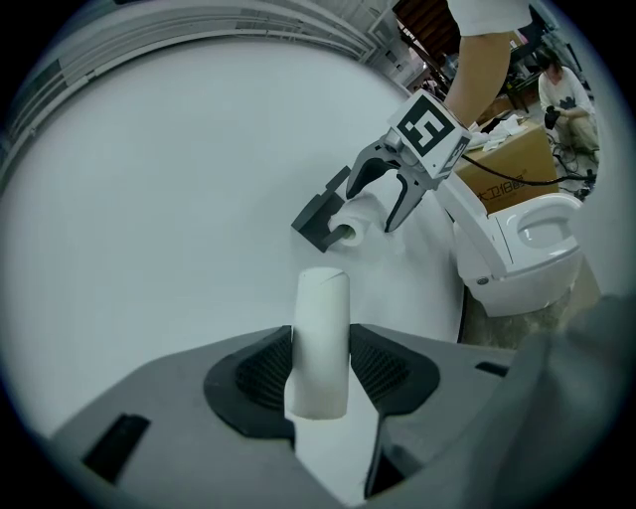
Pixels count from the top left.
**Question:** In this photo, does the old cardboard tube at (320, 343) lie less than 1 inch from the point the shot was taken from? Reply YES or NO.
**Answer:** NO

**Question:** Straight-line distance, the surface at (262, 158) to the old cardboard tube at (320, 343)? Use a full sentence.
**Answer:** Going straight from the surface at (262, 158) to the old cardboard tube at (320, 343) covers 15.8 inches.

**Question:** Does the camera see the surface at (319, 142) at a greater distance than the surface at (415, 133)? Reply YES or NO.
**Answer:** YES

